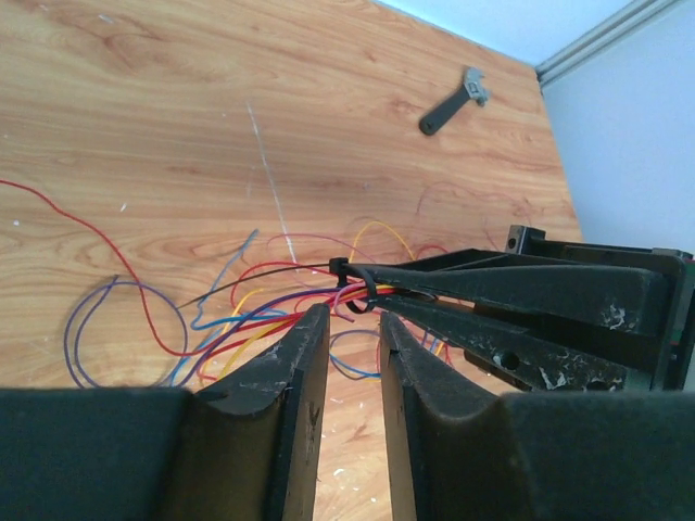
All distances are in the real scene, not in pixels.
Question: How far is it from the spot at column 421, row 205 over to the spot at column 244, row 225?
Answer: 22.1 centimeters

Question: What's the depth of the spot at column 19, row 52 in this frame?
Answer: 29.9 centimeters

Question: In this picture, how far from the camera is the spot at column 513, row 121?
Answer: 67.0 centimeters

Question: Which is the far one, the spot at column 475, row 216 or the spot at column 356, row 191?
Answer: the spot at column 475, row 216

